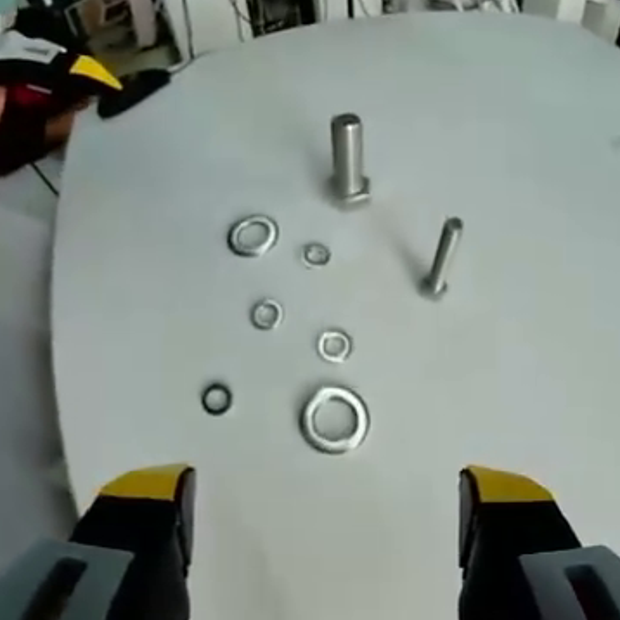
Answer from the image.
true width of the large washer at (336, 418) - 3cm
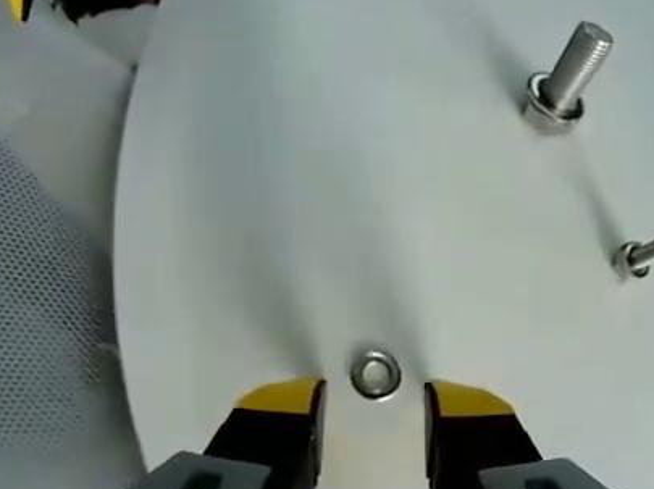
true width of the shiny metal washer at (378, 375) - 2cm
